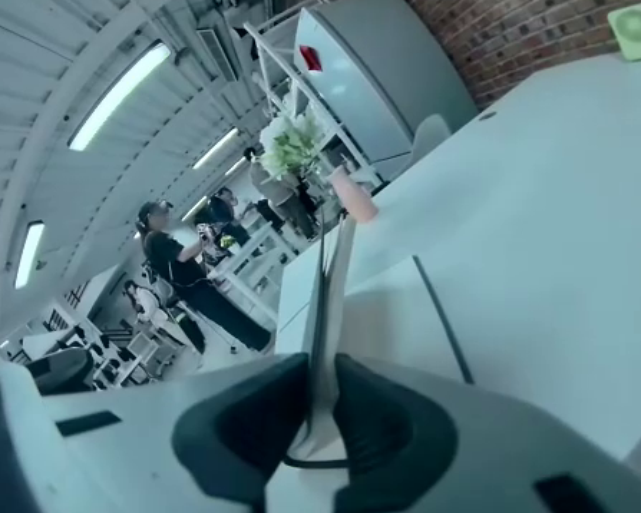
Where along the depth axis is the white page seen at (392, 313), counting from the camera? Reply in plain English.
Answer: From the look of it, the white page seen at (392, 313) is 0.23 metres from the camera.
